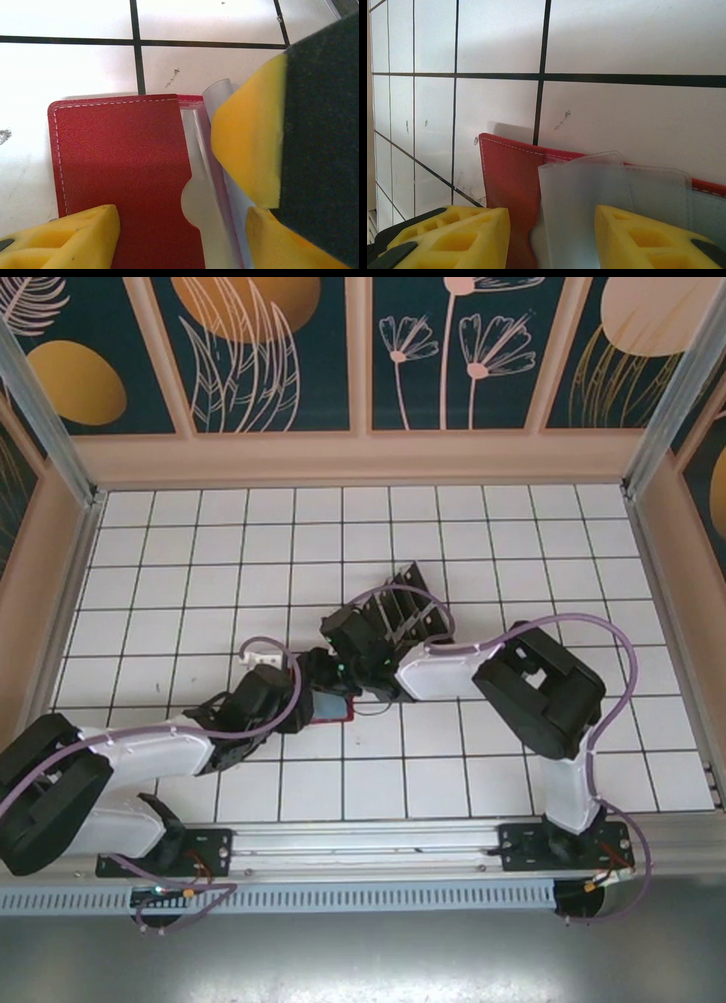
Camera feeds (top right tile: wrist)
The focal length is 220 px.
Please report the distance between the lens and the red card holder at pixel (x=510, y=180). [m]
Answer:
0.144 meters
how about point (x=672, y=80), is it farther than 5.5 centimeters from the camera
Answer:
Yes
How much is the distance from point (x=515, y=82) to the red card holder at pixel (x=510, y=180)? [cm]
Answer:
6.2 centimeters
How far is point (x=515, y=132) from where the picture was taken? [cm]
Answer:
14.0 centimeters
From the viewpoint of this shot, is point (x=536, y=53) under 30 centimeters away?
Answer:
Yes
